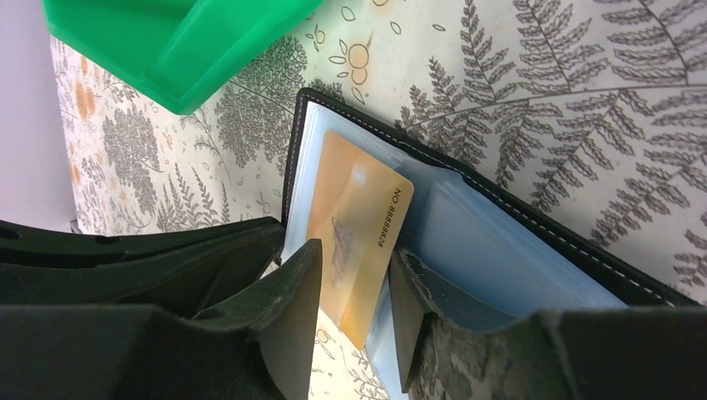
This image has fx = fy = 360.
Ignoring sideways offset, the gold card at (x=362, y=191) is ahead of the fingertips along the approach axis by 0.6 inches.
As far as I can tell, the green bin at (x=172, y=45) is 6.3 inches from the camera.
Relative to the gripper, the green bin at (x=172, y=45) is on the left.
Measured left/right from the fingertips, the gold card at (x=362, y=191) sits 0.1 inches to the right.
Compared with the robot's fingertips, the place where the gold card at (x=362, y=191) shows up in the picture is higher.
